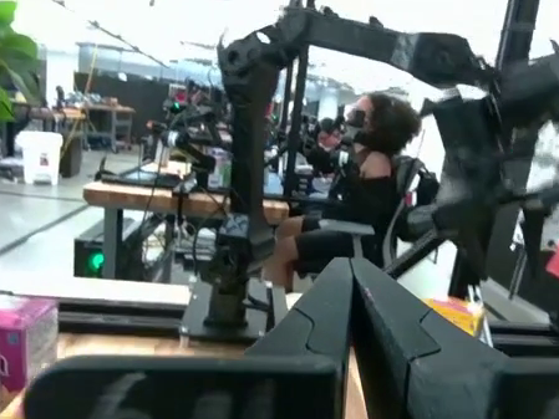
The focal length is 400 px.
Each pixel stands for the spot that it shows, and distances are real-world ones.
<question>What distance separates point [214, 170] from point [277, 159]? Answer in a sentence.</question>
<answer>The distance from point [214, 170] to point [277, 159] is 36.7 cm.</answer>
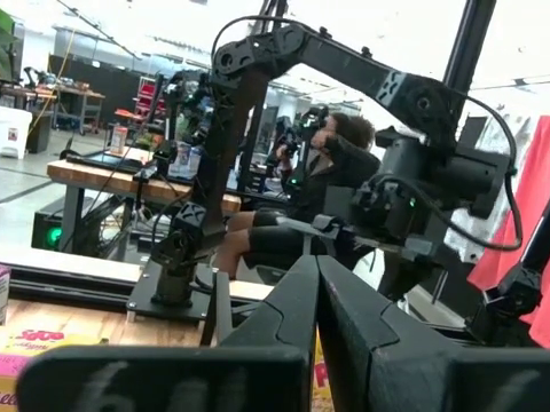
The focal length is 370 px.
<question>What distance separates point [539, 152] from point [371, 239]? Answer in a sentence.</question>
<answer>The distance from point [539, 152] to point [371, 239] is 292.0 cm.</answer>
